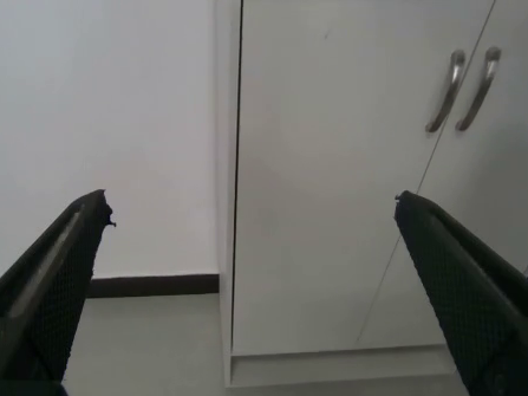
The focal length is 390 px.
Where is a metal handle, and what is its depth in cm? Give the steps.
Position in the image: (456, 71)
Endpoints: (434, 131), (462, 50)
Size in the image = √((462 - 434)² + (131 - 50)²) = 86 px
True size ≈ 7.7 cm
Depth = focal length · true size / size in the image = 390 · 7.7 / 86 = 34.9 cm
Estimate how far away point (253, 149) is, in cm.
38.6
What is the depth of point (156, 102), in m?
0.600
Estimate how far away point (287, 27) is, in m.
0.317
